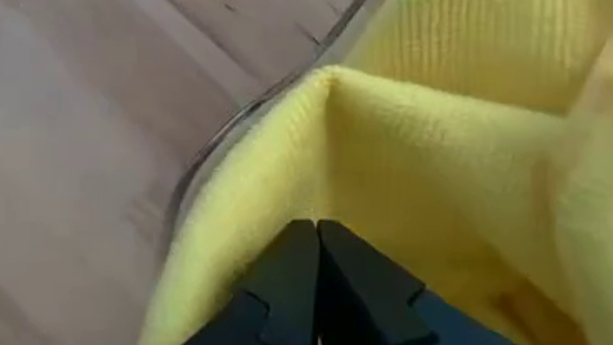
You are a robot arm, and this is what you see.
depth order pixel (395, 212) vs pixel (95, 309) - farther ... Pixel (95, 309).
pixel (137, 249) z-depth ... 20.0 centimeters.
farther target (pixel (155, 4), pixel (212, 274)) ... Pixel (155, 4).
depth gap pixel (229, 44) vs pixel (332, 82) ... 9.0 centimeters.
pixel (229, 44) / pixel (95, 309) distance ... 11.1 centimeters.
